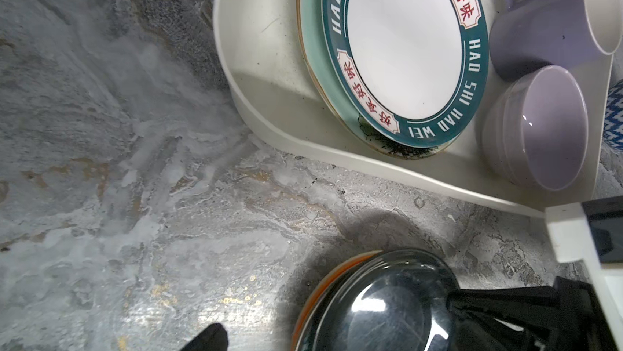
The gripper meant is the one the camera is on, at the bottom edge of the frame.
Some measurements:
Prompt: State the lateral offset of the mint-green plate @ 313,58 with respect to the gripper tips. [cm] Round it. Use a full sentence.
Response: Taken left-right from the claw, the mint-green plate @ 313,58 is located 2 cm left.

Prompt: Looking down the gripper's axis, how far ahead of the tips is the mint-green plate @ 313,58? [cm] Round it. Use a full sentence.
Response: The axial distance from the jaws to the mint-green plate @ 313,58 is 14 cm.

